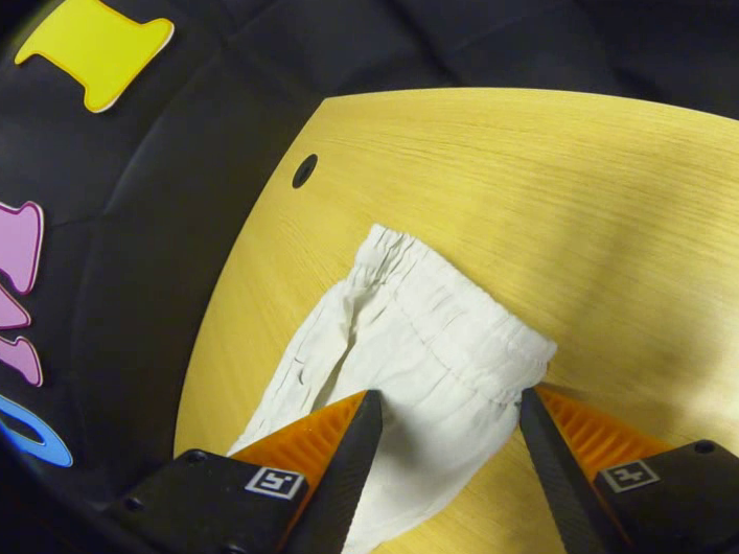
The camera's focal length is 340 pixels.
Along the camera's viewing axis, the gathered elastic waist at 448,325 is 16.9 cm out.
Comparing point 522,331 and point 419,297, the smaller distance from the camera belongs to point 522,331.
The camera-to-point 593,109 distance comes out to 15.2 cm.
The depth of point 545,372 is 13.0 cm.
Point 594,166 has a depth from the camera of 14.4 cm.
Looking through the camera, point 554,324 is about 13.6 cm away.
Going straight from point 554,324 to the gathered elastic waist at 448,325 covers 5.5 cm.
